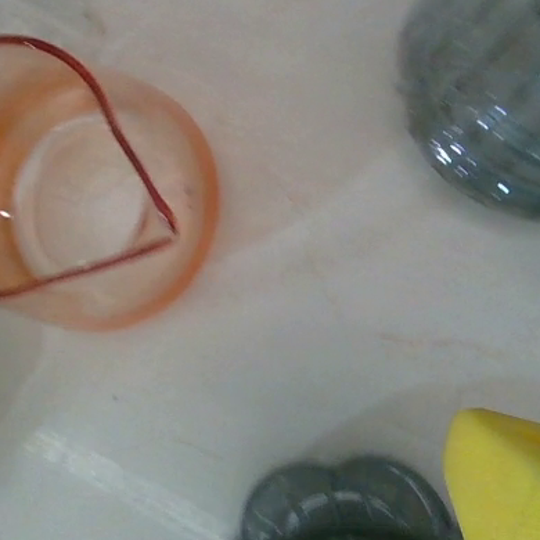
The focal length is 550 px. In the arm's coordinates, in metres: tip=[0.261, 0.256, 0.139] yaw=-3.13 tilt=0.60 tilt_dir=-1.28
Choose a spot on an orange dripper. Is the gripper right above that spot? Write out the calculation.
Orange dripper: at (45, 176)
Spot straight below the gripper: (257, 356)
Error right in the picture ≈ -0.094 m
Error up in the picture ≈ 0.075 m
Picture right, in the arm's axes = (cos(yaw), sin(yaw)) = (cos(-3.13), sin(-3.13)) = (-1.000, -0.012)
Picture up, in the arm's axes = (-sin(yaw), cos(yaw)) = (0.012, -1.000)
Move = error right × picture right + error up × picture up = -0.094 × (-1.000, -0.012) + 0.075 × (0.012, -1.000) = (0.095, -0.074) m
Goal = tip + move = (0.261, 0.256) + (0.095, -0.074) = (0.356, 0.182) m
Distance to move = √(0.095² + (-0.074)²) = 0.120 m
Lined up (within 0.02 m)? 0.120 ≥ 0.02, so no
